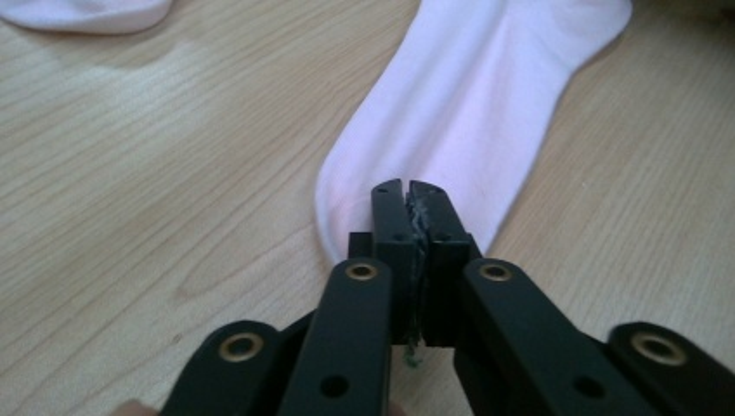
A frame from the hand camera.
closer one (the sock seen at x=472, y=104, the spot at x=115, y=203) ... spot at x=115, y=203
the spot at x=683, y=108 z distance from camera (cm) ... 15.6
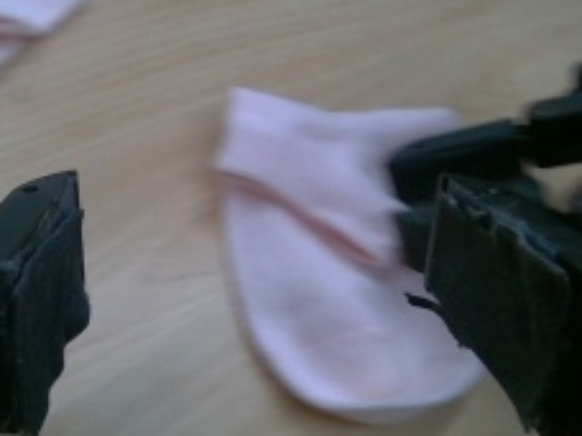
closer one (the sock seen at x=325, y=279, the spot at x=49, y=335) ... spot at x=49, y=335
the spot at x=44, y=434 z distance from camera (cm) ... 12.1
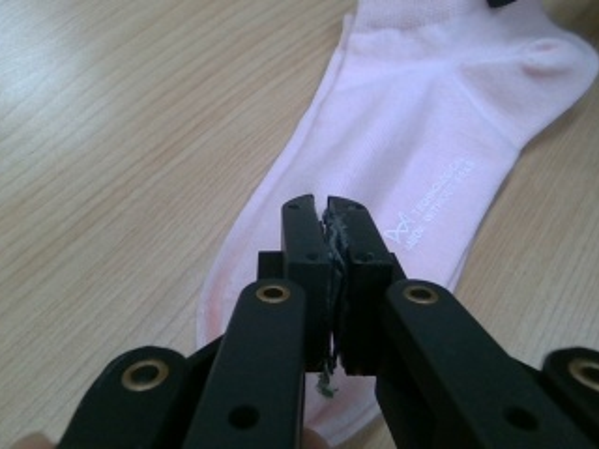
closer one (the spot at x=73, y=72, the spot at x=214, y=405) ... spot at x=214, y=405
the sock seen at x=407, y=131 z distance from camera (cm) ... 15.7
